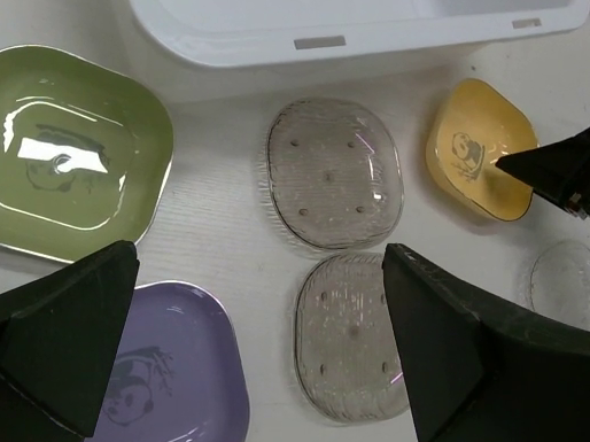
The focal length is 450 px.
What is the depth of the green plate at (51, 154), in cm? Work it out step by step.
Real span ~ 14.3 cm
Opposite edges: (19, 250), (84, 60)
Span in the image = sqrt((84 - 19)**2 + (250 - 60)**2) = 201 px
Depth = focal length * real span / span in the image = 450 * 14.3 / 201 = 32.0 cm
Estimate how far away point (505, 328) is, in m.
0.077
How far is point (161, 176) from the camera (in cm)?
33.7
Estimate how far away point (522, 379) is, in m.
0.065
